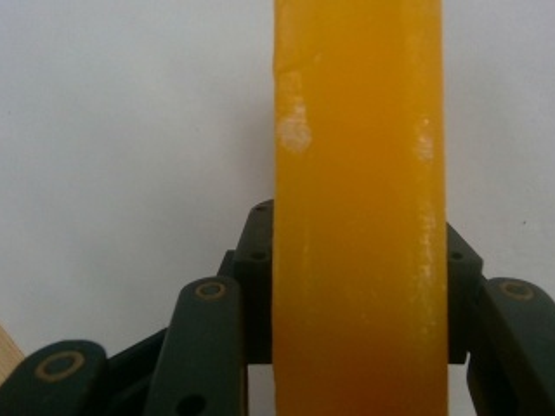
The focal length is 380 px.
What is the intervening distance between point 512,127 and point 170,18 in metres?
0.12

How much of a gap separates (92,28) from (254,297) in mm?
114

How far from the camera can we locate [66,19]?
0.444ft

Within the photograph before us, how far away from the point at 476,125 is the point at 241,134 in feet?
0.26

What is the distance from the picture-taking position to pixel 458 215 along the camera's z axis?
0.403 ft

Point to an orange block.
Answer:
[358, 208]

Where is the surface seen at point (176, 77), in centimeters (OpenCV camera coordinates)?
(-3.4, -4.5, 13.2)

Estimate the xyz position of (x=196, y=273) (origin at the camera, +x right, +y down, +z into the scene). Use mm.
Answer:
(-27, 22, 131)

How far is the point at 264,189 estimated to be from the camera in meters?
0.13

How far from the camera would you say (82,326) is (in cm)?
13.3

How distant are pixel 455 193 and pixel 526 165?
2.6 cm

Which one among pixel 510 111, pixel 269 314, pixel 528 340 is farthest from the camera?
pixel 510 111

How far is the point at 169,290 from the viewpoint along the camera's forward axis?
13.2 cm

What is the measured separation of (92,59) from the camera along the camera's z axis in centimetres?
13.4

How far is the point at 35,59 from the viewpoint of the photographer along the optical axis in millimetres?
136

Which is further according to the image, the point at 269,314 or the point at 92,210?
the point at 92,210

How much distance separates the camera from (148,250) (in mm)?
132
